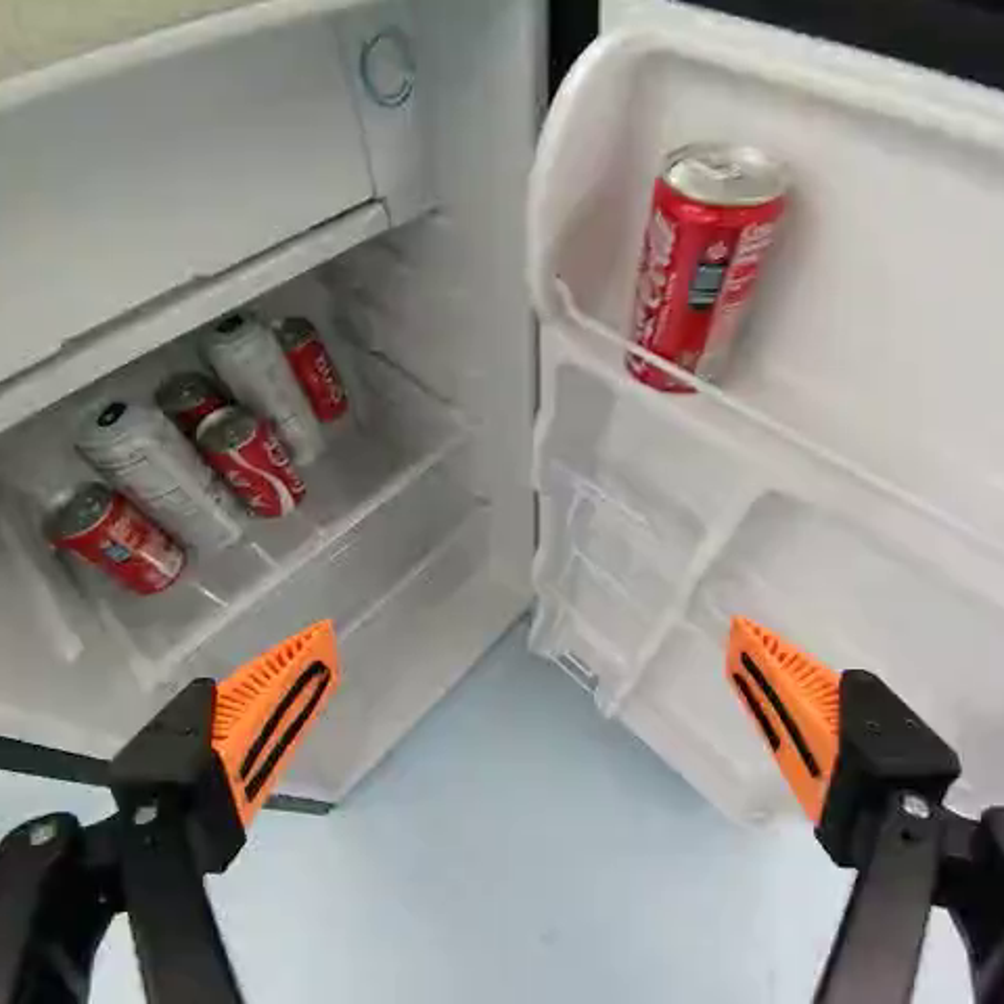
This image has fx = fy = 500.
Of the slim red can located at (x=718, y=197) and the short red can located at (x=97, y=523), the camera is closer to the slim red can.
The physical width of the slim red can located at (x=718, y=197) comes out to 5.3 centimeters.
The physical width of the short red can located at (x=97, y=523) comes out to 5.5 centimeters.
